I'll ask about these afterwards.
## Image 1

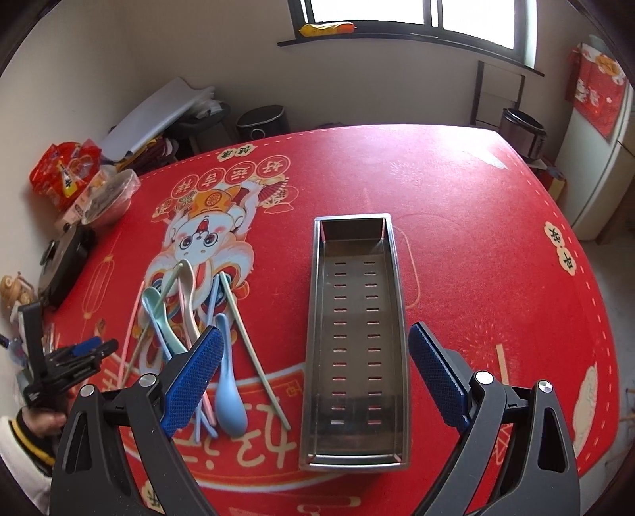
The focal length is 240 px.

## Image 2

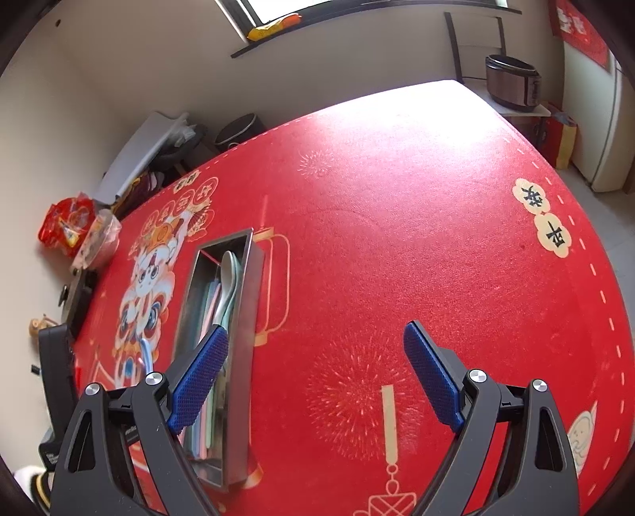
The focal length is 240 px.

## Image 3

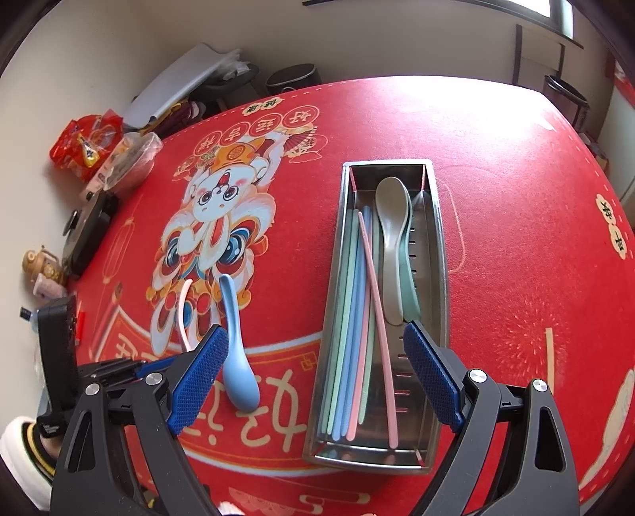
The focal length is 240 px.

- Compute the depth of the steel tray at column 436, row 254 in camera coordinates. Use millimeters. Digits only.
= 184
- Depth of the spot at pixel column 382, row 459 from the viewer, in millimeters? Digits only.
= 139
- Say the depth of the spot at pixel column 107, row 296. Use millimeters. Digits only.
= 351
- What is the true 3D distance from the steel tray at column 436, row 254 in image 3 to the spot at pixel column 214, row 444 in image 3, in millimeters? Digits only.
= 288
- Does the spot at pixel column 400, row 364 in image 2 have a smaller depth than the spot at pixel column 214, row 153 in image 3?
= Yes
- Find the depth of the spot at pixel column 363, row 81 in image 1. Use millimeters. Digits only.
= 949
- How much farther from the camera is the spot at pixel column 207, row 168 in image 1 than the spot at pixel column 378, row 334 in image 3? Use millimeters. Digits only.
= 311
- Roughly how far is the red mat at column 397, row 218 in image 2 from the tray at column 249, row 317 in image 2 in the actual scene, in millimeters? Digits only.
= 190
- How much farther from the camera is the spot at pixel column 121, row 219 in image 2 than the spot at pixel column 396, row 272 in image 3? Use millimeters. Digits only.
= 590
